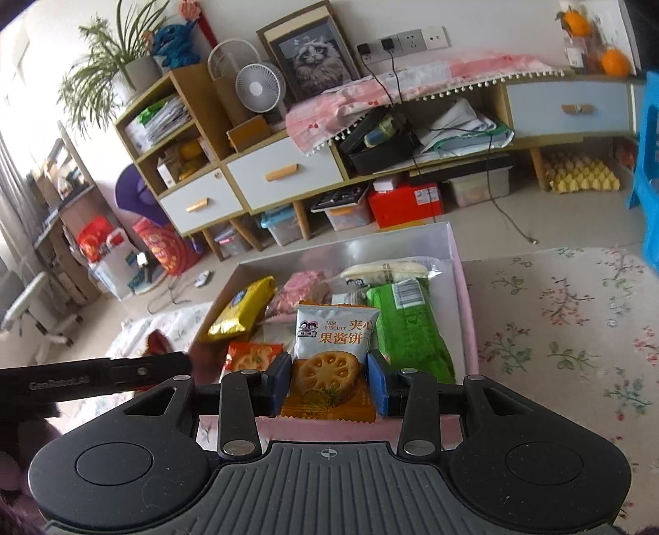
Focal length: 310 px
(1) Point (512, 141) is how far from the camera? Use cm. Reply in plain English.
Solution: The camera is separated from point (512, 141) by 70.4 cm.
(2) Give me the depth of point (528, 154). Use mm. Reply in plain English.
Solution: In this image, the depth of point (528, 154) is roughly 835 mm.
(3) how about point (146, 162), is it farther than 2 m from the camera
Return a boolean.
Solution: false
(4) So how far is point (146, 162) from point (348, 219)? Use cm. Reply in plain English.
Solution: Point (146, 162) and point (348, 219) sit about 86.1 cm from each other.
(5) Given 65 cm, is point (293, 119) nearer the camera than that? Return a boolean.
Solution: false
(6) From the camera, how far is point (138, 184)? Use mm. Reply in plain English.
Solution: The z-distance from the camera to point (138, 184) is 1133 mm.
